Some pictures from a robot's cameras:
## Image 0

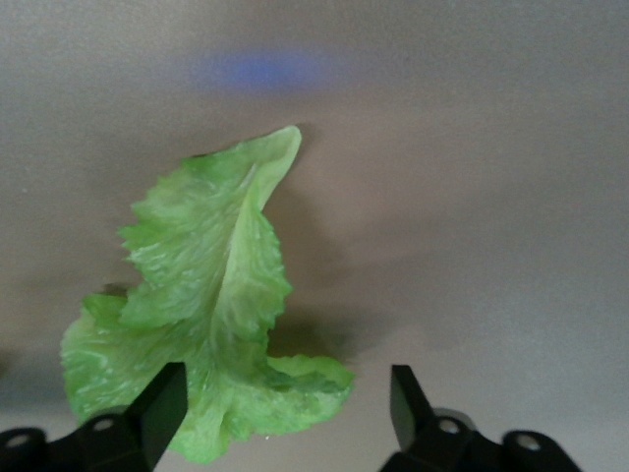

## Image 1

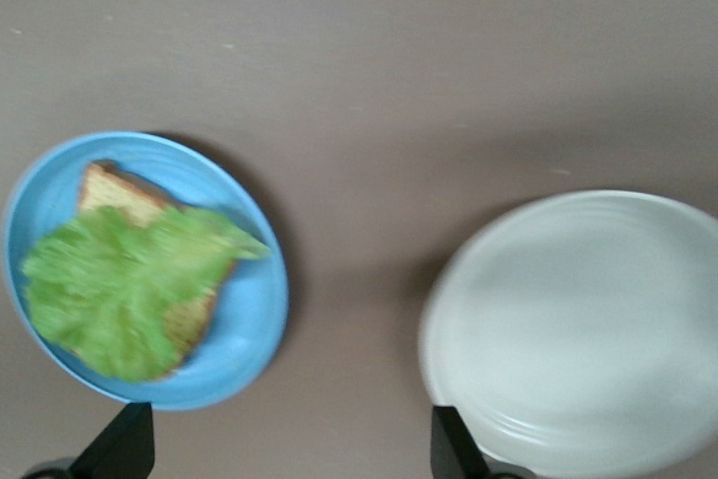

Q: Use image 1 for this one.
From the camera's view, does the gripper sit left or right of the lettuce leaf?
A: right
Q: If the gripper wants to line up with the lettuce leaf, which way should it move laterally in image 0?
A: left
